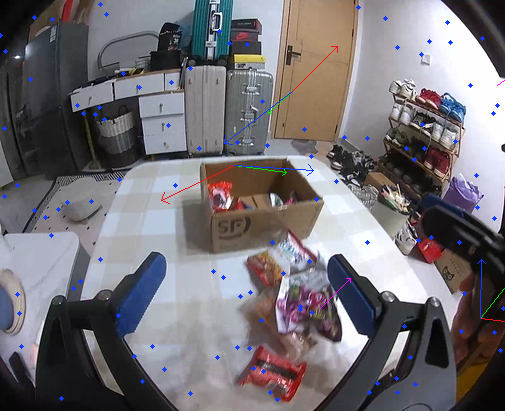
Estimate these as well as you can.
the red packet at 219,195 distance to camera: 41.3 cm
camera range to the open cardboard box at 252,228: 33.5 cm
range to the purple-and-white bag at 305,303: 22.7 cm
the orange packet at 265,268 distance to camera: 30.9 cm
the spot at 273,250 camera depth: 31.8 cm
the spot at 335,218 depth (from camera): 45.8 cm
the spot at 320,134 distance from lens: 230.1 cm
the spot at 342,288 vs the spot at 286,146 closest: The spot at 342,288
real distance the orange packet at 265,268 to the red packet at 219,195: 18.3 cm
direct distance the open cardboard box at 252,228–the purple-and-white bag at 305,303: 15.6 cm
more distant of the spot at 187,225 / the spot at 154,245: The spot at 187,225
